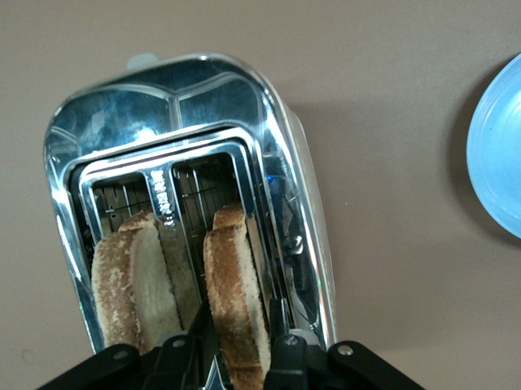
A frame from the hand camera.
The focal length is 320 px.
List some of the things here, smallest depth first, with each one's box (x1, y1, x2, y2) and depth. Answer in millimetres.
1. silver metal toaster: [44, 53, 336, 353], 167 mm
2. blue plate: [467, 54, 521, 238], 291 mm

